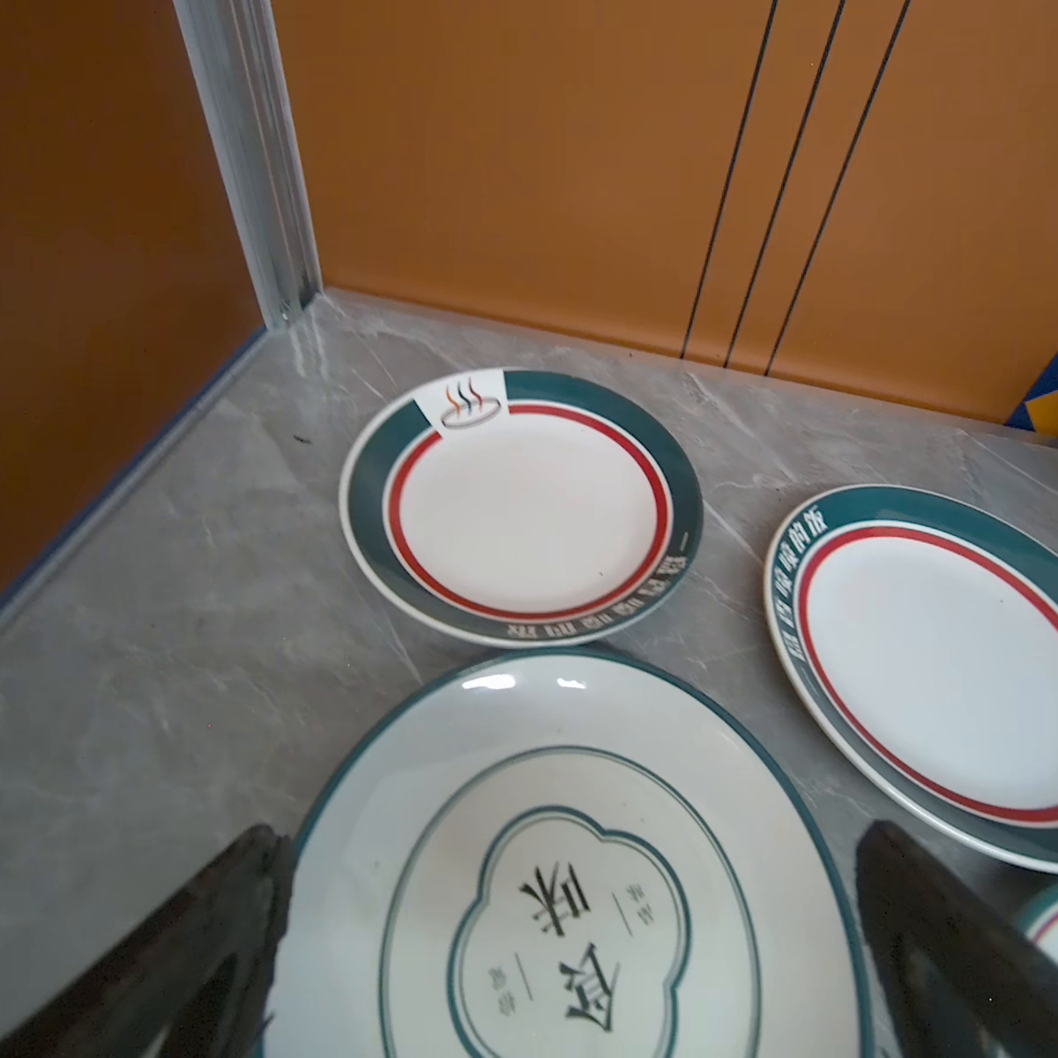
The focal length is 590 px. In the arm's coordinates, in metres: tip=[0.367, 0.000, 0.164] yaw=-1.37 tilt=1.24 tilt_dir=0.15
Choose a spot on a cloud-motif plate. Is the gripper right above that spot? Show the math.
Cloud-motif plate: pixel (574, 914)
Where the gripper would land: (507, 1008)
Error right in the picture ≈ 0.023 m
Error up in the picture ≈ 0.026 m
Picture right, in the arm's axes = (cos(yaw), sin(yaw)) = (cos(-1.37), sin(-1.37)) = (0.199, -0.980)
Picture up, in the arm's axes = (-sin(yaw), cos(yaw)) = (0.980, 0.199)
Move = error right * picture right + error up * picture up = 0.023 * (0.199, -0.980) + 0.026 * (0.980, 0.199) = (0.030, -0.017) m
New position = tip + move = (0.367, 0.000) + (0.030, -0.017) = (0.397, -0.017) m
Distance to move = sqrt(0.030^2 + (-0.017)^2) = 0.034 m
Lined up (within 0.02 m)? 0.034 >= 0.02, so no
